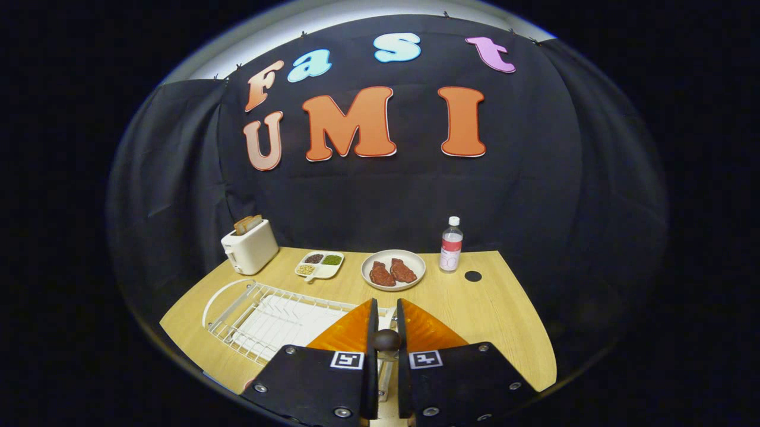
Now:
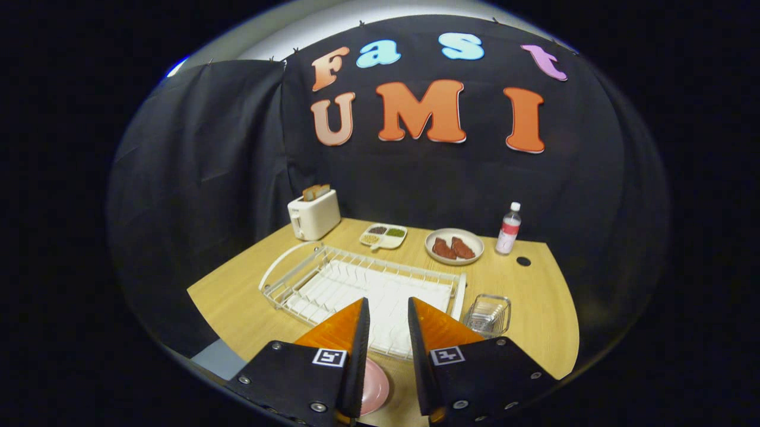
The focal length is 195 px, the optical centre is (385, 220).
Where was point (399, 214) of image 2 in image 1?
[337, 238]
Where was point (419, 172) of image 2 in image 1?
[349, 191]
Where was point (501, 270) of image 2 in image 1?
[448, 289]
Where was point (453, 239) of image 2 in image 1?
[393, 262]
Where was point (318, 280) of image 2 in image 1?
[255, 316]
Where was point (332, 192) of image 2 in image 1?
[265, 222]
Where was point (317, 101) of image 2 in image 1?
[249, 123]
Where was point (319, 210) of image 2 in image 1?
[251, 244]
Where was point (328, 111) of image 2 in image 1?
[258, 133]
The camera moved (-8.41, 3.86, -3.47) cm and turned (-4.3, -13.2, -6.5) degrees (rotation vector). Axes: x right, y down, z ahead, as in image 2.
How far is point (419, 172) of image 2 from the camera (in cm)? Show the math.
In image 1: (349, 191)
Lens distortion: too large to triangulate
Depth ≈ 72.9 cm
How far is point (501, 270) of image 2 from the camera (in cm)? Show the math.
In image 1: (448, 289)
Lens distortion: too large to triangulate
Depth ≈ 46.9 cm
